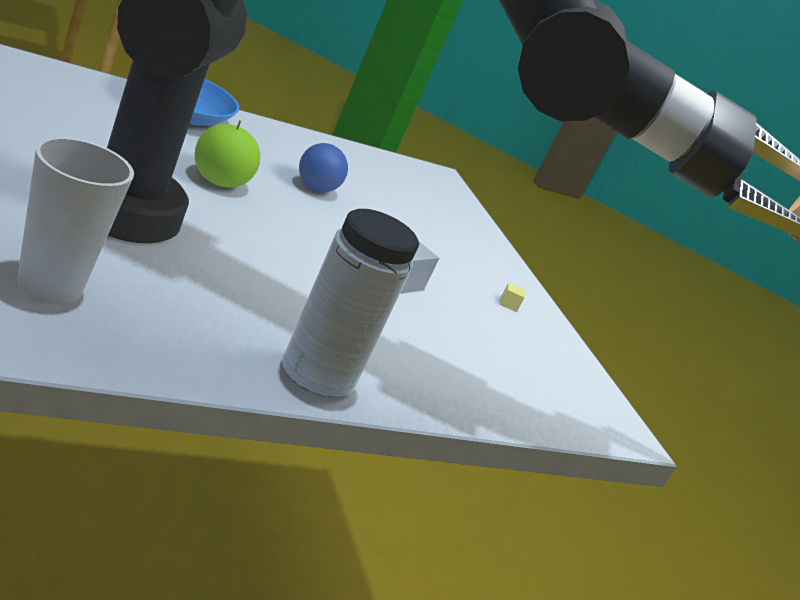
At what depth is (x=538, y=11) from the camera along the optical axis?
0.729 metres

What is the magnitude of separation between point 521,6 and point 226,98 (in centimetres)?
56.9

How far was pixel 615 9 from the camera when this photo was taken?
3.741 metres

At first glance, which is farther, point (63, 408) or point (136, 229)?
point (136, 229)

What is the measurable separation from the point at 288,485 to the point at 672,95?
3.897ft

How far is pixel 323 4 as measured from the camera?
4.081m

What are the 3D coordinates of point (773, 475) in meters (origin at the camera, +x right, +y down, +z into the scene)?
(0.967, 0.454, 2.559)

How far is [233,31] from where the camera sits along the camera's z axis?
84.3cm

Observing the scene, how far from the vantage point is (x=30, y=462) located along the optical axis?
155.0cm

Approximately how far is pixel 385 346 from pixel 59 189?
331mm

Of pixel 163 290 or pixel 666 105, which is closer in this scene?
pixel 666 105

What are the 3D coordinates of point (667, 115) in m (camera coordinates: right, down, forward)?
(0.202, -0.139, 0.746)

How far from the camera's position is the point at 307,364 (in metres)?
0.781

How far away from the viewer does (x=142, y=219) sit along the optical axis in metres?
0.869

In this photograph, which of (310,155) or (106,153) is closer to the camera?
(106,153)

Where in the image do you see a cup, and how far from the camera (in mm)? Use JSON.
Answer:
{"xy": [69, 216], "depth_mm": 714}

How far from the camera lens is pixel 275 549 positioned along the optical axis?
1.606 m

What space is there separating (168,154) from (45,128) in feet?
0.690

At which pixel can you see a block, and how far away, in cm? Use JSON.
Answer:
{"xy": [512, 297], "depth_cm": 108.2}
